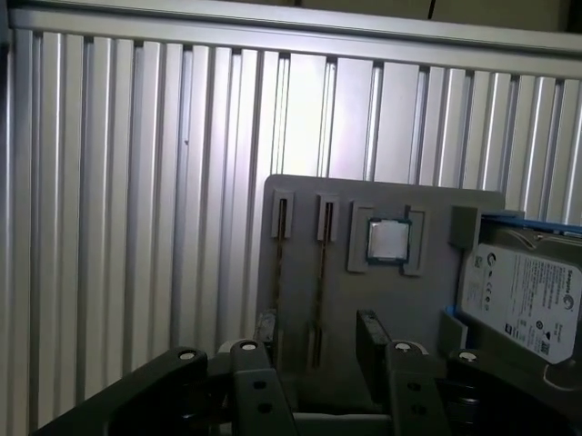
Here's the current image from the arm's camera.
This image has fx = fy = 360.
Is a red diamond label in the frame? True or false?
False.

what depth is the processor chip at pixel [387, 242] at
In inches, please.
11.5in.

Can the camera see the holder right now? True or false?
True.

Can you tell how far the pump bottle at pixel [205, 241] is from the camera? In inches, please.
Not in the image.

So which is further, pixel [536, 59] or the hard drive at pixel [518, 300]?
Pixel [536, 59].

